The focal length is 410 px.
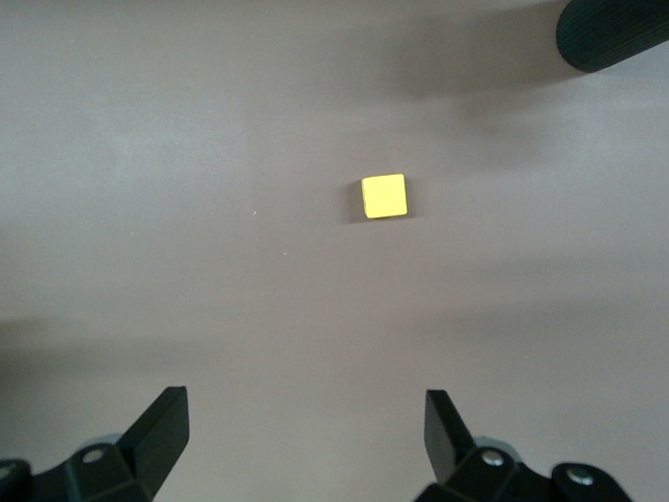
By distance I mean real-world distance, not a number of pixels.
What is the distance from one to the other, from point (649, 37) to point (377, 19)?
11.45 inches

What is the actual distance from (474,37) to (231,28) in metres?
0.31

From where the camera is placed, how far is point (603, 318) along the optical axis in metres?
0.57

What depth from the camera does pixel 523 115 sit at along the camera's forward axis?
1.719ft

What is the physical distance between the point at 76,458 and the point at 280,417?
526 mm

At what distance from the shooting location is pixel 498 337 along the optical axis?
1.883 feet

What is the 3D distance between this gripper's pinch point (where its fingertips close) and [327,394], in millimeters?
456

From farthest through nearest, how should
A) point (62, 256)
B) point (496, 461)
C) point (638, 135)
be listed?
1. point (62, 256)
2. point (638, 135)
3. point (496, 461)

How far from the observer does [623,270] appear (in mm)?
554

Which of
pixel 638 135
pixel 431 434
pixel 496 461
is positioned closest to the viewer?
pixel 496 461

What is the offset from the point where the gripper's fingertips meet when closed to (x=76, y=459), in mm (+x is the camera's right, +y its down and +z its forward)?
(-61, -3, -53)

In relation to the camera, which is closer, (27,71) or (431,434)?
(431,434)

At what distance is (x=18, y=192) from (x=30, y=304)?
0.16 m

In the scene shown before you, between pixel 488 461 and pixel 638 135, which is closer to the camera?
pixel 488 461

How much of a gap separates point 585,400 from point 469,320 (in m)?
0.21

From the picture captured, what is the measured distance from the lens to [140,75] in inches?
20.68

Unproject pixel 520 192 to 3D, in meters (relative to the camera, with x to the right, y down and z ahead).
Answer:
(0.245, -0.080, 0.540)

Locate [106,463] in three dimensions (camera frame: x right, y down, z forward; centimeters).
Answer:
(-6.3, 5.7, 10.9)

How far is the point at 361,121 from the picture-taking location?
0.53 metres

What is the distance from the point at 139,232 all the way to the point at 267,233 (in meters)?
0.18

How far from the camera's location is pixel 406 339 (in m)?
0.58

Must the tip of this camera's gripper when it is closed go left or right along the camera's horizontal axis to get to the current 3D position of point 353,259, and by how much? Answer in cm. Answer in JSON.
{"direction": "right", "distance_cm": 3.4}

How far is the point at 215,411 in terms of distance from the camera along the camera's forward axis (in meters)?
0.60

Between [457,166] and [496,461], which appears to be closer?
[496,461]

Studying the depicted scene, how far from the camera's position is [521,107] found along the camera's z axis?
0.52 meters

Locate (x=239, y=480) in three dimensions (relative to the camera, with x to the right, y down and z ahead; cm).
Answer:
(-15.1, 35.3, 62.1)

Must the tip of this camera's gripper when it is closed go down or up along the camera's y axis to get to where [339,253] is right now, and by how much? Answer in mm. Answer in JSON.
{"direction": "up", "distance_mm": 58}
